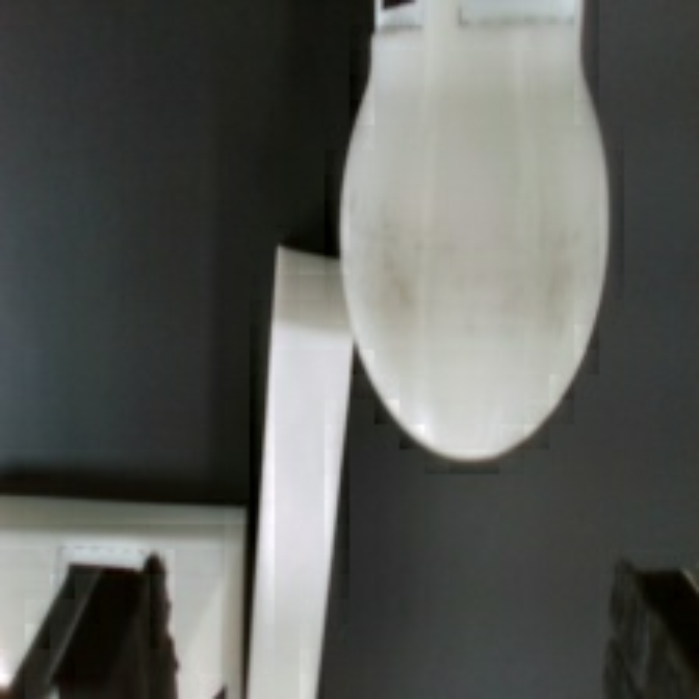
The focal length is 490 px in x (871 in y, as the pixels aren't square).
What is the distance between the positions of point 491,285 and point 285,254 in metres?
0.069

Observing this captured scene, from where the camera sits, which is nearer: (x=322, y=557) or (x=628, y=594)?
(x=628, y=594)

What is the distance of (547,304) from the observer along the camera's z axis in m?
0.094

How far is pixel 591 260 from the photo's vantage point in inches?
3.84

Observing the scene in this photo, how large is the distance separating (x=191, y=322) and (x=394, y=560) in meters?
0.086

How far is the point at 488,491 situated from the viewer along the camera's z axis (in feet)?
0.582

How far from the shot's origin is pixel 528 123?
0.305ft

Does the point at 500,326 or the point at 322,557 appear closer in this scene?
the point at 500,326

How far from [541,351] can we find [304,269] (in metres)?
0.067

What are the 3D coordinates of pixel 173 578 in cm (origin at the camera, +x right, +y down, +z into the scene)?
(-5.7, 4.2, 15.7)

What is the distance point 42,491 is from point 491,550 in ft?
0.507

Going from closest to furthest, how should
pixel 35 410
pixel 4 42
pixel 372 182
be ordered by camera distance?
pixel 372 182, pixel 4 42, pixel 35 410

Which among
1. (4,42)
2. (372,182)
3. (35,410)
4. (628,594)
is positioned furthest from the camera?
(35,410)

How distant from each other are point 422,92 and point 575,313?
0.039 meters

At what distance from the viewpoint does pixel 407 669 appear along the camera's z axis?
195 mm

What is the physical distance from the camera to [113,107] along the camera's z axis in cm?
13.3

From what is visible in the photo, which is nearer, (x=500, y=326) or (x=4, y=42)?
(x=500, y=326)

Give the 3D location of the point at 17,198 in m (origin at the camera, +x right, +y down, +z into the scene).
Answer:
(-0.093, -0.023, 0.136)

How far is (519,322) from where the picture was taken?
0.310 ft

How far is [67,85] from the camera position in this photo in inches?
5.12

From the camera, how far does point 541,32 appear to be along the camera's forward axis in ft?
0.308

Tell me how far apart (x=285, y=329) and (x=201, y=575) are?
6.6cm

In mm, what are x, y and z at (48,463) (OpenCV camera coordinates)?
(-97, 21, 157)
